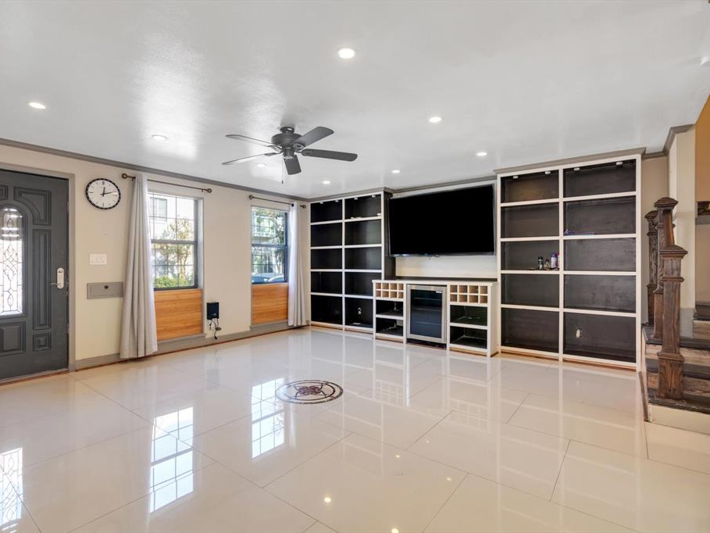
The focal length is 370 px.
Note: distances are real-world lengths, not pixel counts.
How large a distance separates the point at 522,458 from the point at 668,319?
5.74 feet

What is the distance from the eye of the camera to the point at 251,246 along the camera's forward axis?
6654mm

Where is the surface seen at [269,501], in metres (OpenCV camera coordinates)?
(-0.48, 1.30, 2.06)

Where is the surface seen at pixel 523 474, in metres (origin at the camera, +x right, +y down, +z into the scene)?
(1.05, 1.30, 2.35)

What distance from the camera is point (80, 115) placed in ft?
10.9

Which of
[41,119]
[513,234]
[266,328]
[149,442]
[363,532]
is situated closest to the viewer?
[363,532]

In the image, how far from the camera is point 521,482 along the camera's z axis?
7.45 feet

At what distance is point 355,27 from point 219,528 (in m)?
2.80

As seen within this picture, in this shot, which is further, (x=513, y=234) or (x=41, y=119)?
(x=513, y=234)

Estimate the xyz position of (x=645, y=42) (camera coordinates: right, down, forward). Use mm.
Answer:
(1815, -1402, 2384)

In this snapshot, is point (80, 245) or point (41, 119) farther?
point (80, 245)

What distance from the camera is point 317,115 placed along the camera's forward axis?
133 inches

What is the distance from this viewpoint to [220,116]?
338 centimetres

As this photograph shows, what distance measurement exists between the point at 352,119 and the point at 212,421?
2962mm

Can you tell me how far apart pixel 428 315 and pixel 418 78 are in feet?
12.9

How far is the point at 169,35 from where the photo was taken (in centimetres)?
220

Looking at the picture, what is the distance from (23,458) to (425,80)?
12.7 ft

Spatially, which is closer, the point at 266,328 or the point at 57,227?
the point at 57,227

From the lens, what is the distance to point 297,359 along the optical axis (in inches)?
201

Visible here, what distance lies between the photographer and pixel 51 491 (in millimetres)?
2112

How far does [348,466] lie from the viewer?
2.41 metres

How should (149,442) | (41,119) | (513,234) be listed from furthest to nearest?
(513,234), (41,119), (149,442)

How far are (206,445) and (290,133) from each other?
9.06 feet
